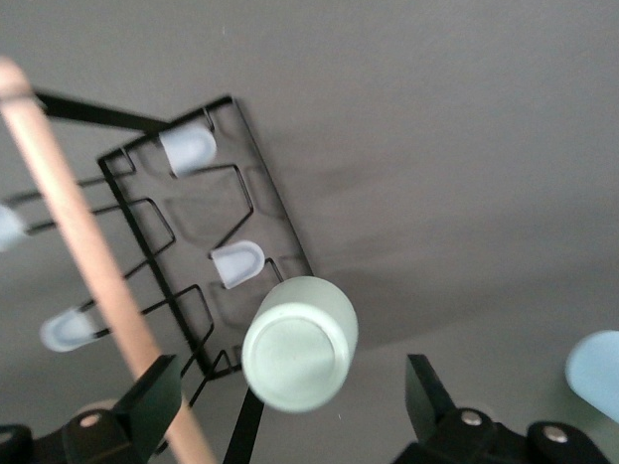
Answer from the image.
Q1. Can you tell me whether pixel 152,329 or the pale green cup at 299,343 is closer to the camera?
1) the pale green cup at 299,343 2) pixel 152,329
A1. 1

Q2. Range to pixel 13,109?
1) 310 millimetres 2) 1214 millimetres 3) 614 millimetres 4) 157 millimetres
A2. 4

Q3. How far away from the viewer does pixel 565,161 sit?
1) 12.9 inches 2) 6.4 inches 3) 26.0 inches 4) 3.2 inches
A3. 1

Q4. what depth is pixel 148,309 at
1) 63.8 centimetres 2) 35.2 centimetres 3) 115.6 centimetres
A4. 2

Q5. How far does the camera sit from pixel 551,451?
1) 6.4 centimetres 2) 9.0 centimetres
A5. 2

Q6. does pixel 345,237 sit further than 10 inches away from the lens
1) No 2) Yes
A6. 2

